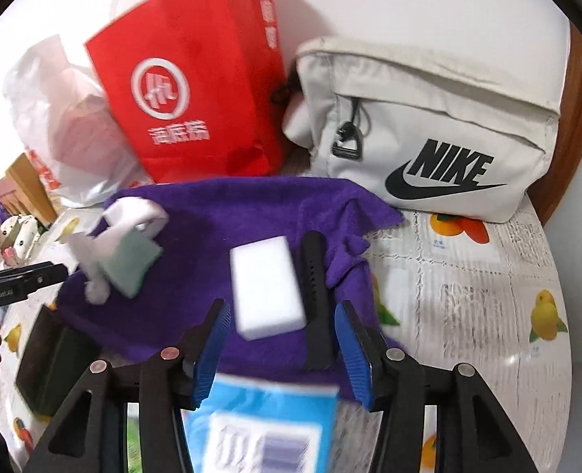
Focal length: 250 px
<question>Which one is more distant from the lens: the blue box located at 265,437 or the tablecloth located at 477,298?
[a] the blue box [b] the tablecloth</question>
<answer>b</answer>
<question>How far away from the viewer does the white sponge block located at 267,286 sit?
[a] 12 in [b] 8 in</question>
<answer>b</answer>
<question>how far past the spot at 279,422 is the grey Nike bag located at 432,135, depth-wise
[a] 3 in [b] 6 in [c] 2 in [d] 1 in</question>
<answer>a</answer>
<question>For the log: distance between the black strap located at 316,286 and the grey Nike bag located at 432,135?
[a] 7 in [b] 5 in</question>
<answer>a</answer>
